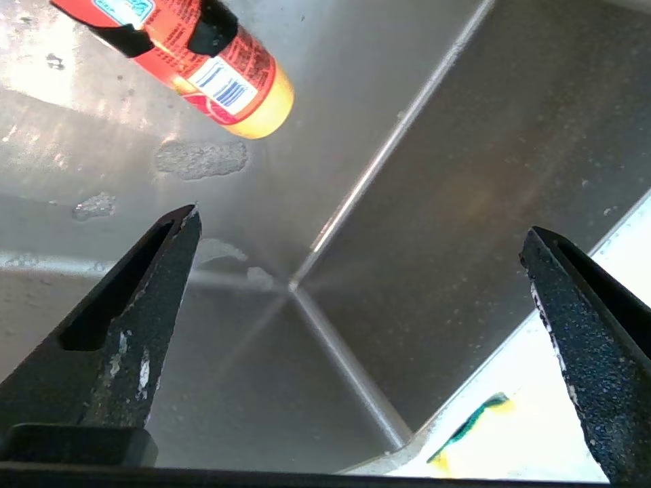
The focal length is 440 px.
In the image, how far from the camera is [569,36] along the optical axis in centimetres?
34.7

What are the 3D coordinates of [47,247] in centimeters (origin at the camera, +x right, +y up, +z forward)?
(-19.0, -0.3, 30.0)

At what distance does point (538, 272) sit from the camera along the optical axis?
0.373ft

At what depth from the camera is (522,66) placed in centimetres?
36.7

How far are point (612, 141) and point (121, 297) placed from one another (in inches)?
13.76

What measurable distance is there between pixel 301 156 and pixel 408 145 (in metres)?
0.10

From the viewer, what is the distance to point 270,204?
1.340 feet

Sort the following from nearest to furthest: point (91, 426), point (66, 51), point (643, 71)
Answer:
1. point (91, 426)
2. point (66, 51)
3. point (643, 71)

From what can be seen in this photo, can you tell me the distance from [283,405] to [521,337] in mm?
198

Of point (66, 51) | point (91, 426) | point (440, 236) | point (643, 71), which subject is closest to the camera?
point (91, 426)

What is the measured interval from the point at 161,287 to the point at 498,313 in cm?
31.6

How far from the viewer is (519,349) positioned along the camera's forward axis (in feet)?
1.23

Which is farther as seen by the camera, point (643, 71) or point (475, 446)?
point (475, 446)

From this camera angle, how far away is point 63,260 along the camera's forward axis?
31.1cm

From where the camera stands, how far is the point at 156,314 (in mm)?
97

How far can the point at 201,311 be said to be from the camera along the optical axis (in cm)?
37.6

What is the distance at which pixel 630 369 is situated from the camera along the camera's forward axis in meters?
0.08

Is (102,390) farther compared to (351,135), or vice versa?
(351,135)

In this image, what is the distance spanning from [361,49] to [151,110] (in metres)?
0.18

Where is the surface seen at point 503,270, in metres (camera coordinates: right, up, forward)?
(0.143, -0.021, 0.358)

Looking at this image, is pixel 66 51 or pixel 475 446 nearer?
pixel 66 51

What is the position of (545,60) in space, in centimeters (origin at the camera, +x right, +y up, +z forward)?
(17.6, 14.6, 35.6)

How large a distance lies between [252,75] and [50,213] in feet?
0.54
